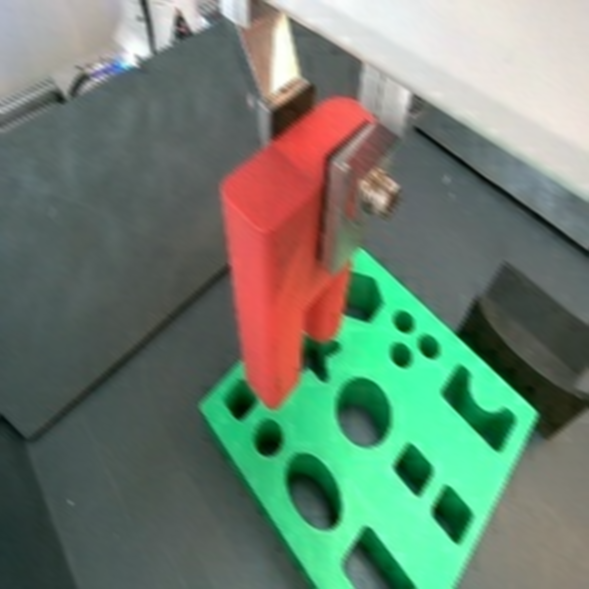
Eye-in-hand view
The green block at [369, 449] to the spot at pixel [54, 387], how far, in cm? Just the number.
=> 33
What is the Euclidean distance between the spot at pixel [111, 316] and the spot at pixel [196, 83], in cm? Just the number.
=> 23
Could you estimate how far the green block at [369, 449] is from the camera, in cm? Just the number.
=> 33
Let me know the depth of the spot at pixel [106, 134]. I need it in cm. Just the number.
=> 37
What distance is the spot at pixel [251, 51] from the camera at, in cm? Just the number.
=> 12
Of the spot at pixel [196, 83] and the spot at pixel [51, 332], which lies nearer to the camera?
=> spot at pixel [51, 332]
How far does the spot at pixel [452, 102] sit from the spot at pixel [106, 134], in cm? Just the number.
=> 39
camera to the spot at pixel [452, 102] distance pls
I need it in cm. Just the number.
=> 7
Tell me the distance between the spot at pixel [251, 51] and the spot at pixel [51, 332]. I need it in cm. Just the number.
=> 35
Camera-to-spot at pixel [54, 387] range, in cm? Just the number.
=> 38
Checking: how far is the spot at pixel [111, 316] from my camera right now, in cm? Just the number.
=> 41
